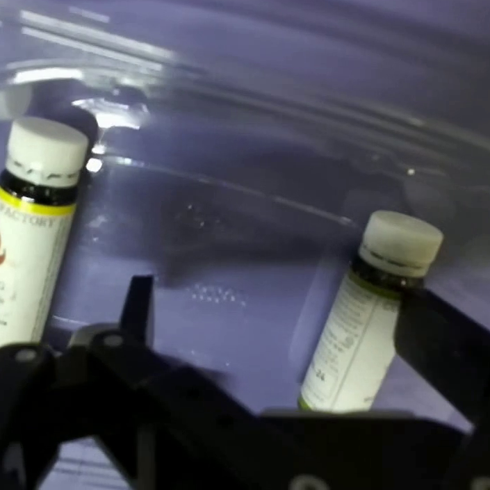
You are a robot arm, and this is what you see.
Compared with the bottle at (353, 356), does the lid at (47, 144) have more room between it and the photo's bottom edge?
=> Yes.
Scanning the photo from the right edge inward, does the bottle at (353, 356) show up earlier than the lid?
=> Yes.
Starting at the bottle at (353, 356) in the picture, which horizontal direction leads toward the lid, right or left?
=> Left.
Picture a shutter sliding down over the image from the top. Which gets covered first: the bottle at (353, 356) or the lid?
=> The lid.
